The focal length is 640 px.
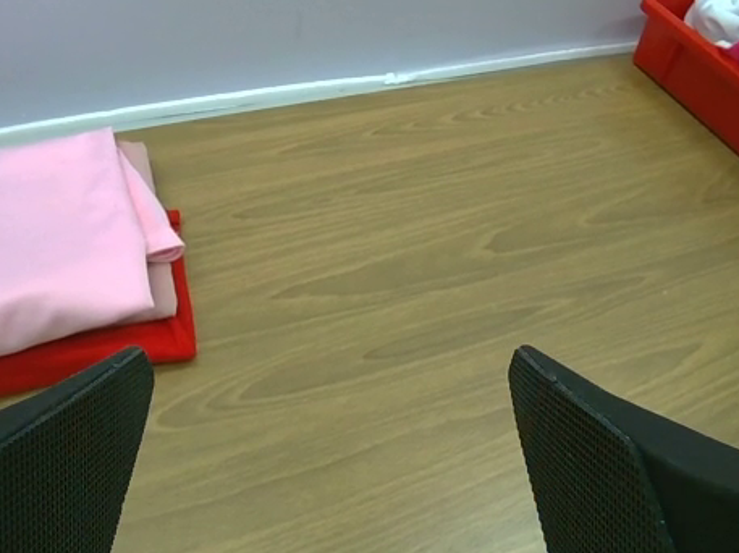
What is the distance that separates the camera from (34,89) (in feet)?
1.905

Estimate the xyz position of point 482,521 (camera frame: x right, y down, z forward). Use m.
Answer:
(0.072, 0.156, 0.402)

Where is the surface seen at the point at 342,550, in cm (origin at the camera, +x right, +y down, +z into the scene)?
(-1.7, 16.7, 38.2)

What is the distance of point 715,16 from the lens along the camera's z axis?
66.3cm

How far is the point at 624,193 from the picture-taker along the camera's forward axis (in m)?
0.619

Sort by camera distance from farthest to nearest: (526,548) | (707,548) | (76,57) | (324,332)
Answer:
(76,57) → (324,332) → (526,548) → (707,548)

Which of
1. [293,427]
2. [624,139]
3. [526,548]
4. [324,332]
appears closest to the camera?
[526,548]

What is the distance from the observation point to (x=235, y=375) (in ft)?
1.473

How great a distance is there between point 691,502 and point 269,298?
0.439 meters

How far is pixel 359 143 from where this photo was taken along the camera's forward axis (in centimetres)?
62.7

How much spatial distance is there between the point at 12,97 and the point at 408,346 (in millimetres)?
435

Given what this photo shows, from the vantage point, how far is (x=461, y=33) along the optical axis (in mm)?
708

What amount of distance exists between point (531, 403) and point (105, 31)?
566mm

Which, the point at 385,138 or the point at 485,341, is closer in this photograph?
the point at 485,341

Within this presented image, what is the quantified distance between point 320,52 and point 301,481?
44.7 centimetres

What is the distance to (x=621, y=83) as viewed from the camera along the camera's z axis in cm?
74.3

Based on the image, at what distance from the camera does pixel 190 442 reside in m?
0.415

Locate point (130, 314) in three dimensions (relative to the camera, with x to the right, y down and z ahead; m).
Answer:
(-0.157, 0.025, 0.410)

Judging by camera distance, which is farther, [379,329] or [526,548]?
[379,329]

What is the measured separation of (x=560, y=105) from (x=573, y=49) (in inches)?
4.73

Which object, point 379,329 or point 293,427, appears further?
point 379,329

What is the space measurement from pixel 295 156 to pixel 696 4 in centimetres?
47.9

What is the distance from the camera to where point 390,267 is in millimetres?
528
